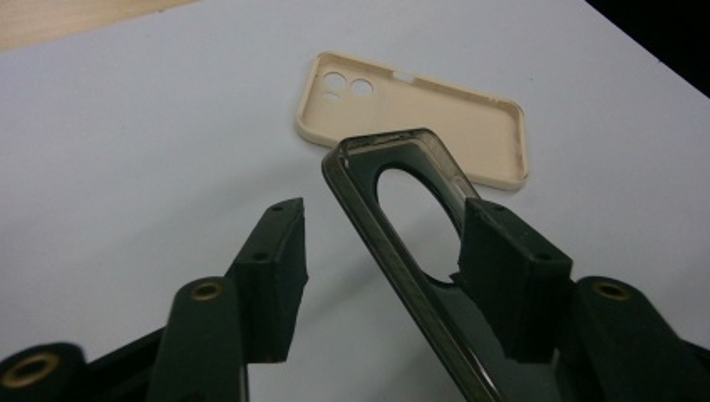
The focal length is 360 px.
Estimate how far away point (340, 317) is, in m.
0.20
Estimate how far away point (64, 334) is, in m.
0.18
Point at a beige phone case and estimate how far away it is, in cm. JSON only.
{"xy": [419, 118], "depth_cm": 27.8}
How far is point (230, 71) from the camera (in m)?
0.27
